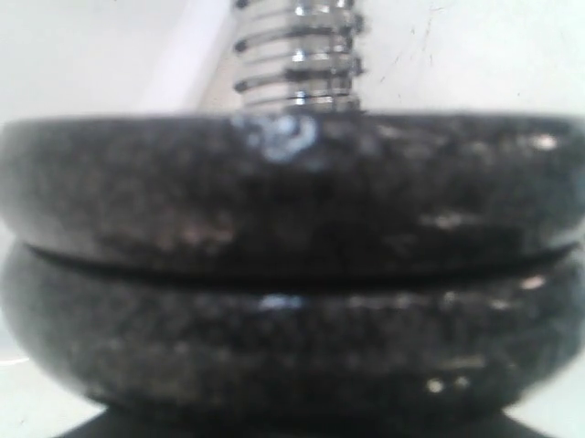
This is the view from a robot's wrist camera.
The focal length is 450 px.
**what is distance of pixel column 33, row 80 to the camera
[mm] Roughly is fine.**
It's about 170 millimetres away.

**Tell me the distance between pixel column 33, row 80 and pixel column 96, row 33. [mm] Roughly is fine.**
approx 29 millimetres

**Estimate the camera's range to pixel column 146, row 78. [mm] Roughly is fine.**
Depth: 172 millimetres.

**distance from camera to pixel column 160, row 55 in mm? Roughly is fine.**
Roughly 174 millimetres from the viewpoint.

